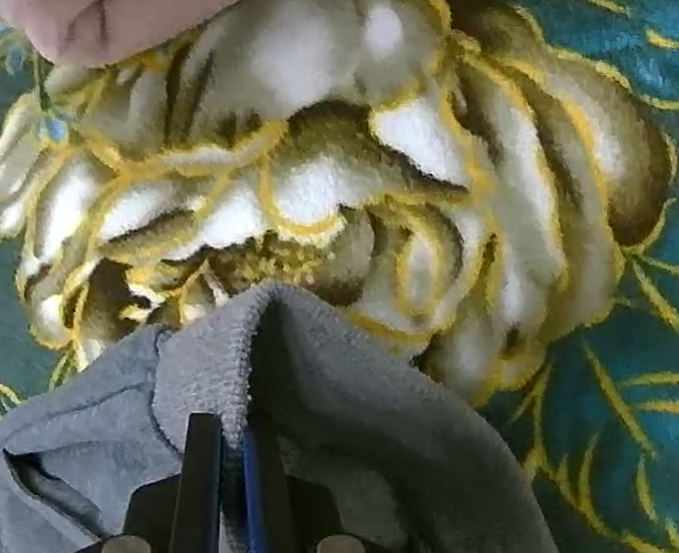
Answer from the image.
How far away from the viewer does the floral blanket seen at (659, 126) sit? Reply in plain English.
It's roughly 171 mm from the lens.
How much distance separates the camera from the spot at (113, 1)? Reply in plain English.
The depth is 180 mm.
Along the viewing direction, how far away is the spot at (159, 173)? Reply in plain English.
Roughly 209 mm.
